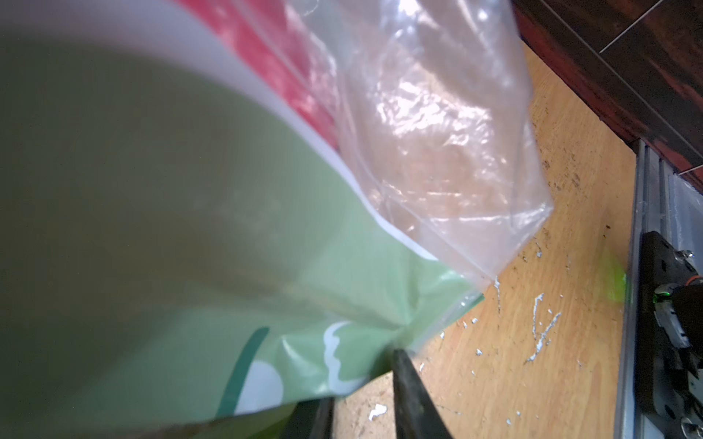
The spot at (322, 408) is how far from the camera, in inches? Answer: 2.6 inches
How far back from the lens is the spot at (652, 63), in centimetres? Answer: 34.9 centimetres
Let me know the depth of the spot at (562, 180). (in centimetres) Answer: 27.5 centimetres
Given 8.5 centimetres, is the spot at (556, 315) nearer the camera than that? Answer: nope
